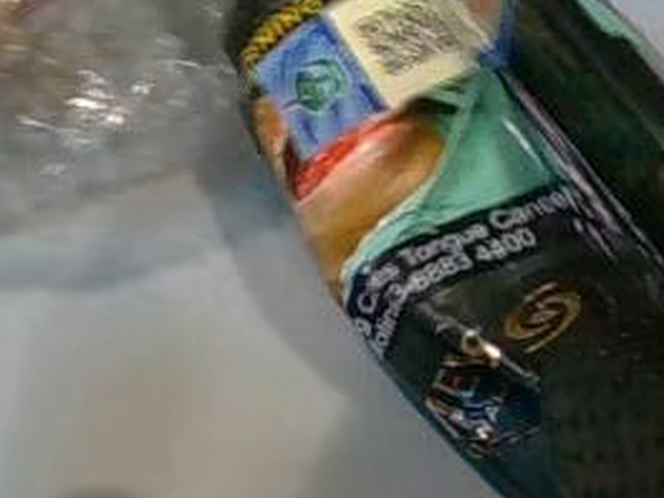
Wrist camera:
the crumpled snack wrapper at (465, 213) z distance from camera: 0.118 metres.
camera range to the spot at (660, 216): 0.118 metres.
measured distance the spot at (122, 130) to the crumpled snack wrapper at (465, 213): 0.048 metres.
the spot at (263, 46) range from camera: 0.136 metres.
